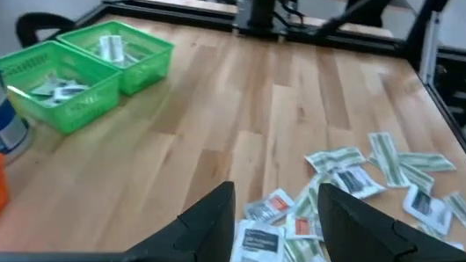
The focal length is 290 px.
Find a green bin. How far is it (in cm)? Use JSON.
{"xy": [47, 59], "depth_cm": 44.0}
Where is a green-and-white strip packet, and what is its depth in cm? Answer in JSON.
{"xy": [430, 163], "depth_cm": 41.9}
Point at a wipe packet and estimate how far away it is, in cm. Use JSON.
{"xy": [258, 256], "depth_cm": 28.6}
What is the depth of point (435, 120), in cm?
50.1
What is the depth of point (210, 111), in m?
0.45
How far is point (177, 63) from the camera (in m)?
0.54
